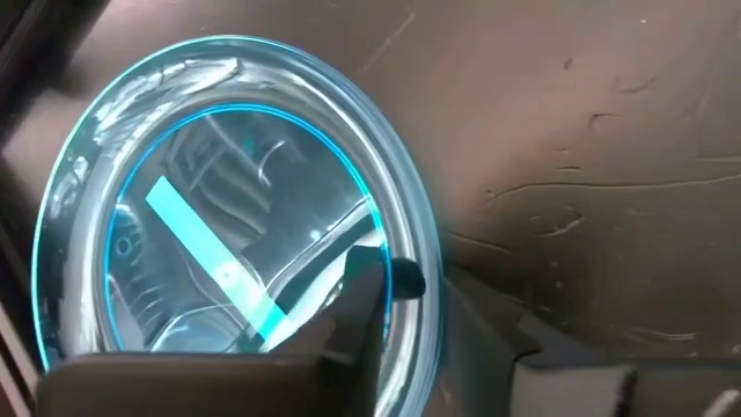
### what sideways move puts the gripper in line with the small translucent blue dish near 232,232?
Left 5.9 cm

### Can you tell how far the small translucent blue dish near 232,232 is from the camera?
About 13.0 cm

